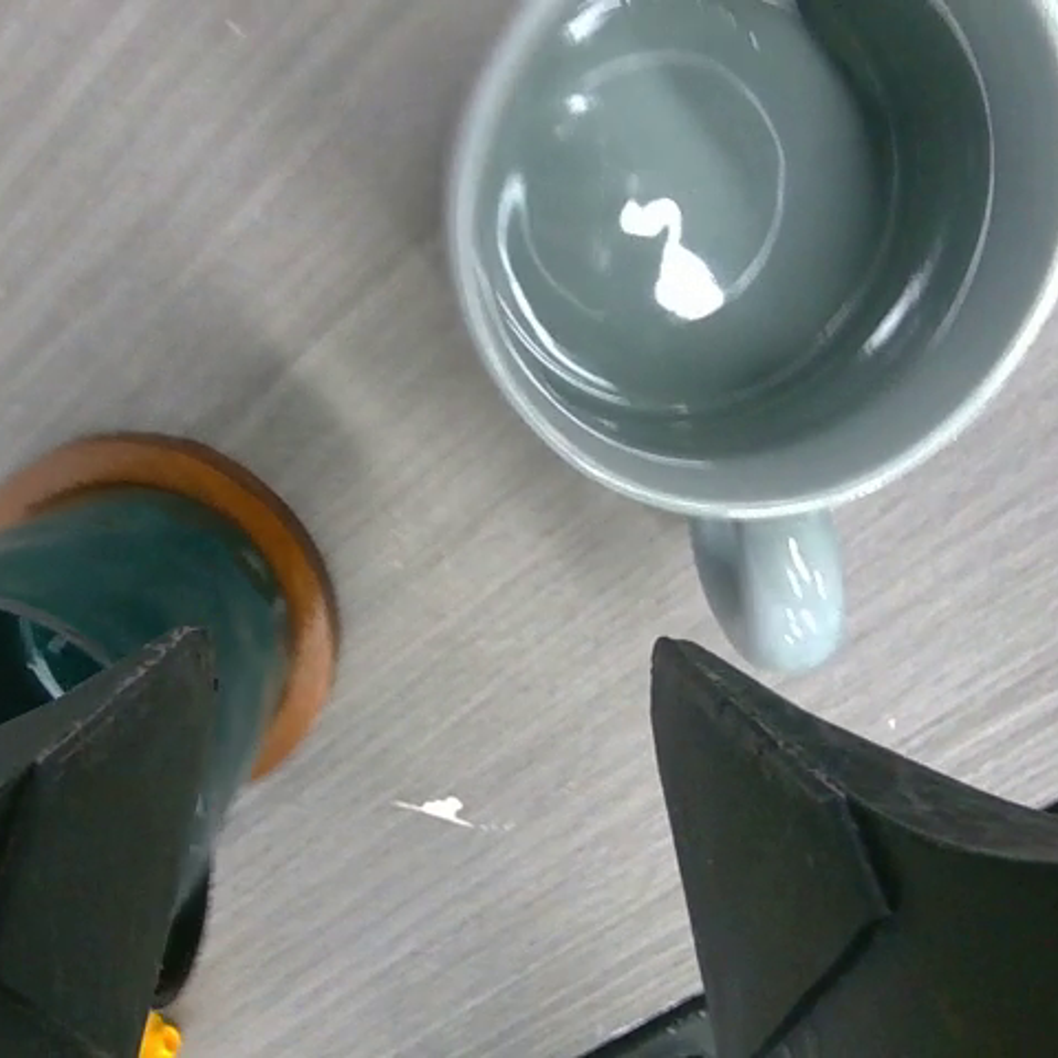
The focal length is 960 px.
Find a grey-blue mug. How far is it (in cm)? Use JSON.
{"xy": [770, 245], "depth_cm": 22.5}
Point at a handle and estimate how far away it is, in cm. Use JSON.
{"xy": [772, 591], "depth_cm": 16.3}
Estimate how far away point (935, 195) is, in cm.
17.9
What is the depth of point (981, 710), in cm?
25.7
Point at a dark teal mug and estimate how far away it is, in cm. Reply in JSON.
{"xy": [62, 607], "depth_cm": 17.9}
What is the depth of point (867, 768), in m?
0.09
